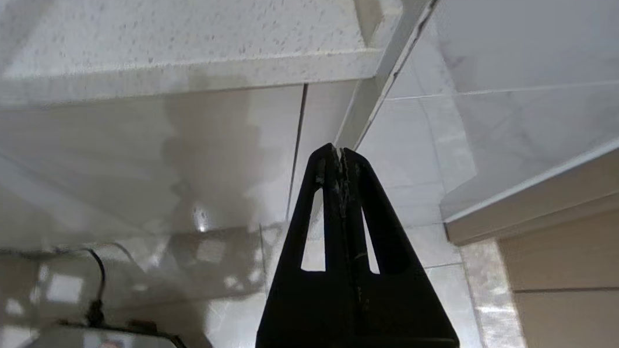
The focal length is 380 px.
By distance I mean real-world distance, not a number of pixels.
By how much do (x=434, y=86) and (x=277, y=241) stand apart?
0.820m

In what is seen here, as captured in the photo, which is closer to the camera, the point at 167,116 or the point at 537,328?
the point at 167,116

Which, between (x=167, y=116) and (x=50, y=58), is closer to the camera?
(x=50, y=58)

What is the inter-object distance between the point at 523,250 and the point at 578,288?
169 mm

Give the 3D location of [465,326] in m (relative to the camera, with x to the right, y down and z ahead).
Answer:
(0.458, 0.447, 1.103)

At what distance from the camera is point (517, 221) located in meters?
0.868

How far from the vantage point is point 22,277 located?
97.9cm

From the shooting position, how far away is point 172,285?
1.015m

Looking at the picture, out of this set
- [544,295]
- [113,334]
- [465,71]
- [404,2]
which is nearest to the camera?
[404,2]

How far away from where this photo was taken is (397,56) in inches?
10.75

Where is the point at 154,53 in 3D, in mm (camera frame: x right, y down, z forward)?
(-112, -87, 269)

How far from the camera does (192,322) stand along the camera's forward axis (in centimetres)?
100.6

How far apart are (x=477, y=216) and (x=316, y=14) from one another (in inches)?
34.15

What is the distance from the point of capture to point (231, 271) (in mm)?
1048

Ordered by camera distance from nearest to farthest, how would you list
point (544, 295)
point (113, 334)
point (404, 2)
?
1. point (404, 2)
2. point (113, 334)
3. point (544, 295)

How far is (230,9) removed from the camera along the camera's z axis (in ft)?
0.940

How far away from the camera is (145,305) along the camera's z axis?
39.19 inches

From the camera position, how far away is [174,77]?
0.281 meters

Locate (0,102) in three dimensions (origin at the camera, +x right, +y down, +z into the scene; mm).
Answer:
(-234, -54, 278)

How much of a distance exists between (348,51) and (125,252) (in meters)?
0.952

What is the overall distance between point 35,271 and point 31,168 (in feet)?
2.367

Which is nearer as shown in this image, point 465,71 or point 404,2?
point 404,2

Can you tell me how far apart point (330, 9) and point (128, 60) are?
15.7 centimetres
